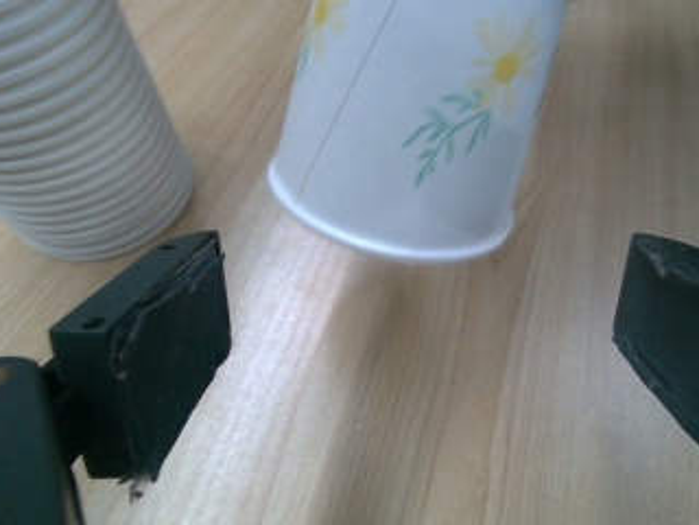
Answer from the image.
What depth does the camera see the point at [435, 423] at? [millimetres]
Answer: 159 mm
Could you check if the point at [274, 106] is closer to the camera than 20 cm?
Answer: nope
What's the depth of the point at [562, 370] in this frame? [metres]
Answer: 0.166 m
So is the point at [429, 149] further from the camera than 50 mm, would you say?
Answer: yep
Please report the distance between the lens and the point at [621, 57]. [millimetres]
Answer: 260 mm
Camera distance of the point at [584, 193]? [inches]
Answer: 8.2 in
